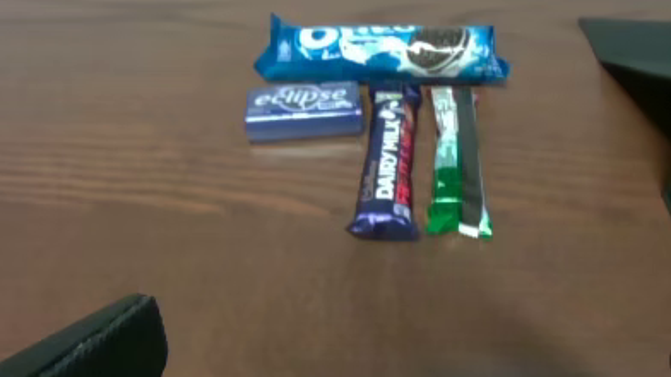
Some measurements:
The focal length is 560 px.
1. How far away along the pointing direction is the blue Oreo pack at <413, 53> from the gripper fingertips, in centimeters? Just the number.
32.2
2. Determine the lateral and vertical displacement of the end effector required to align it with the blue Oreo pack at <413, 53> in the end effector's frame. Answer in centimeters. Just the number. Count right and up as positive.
-0.2, -5.8
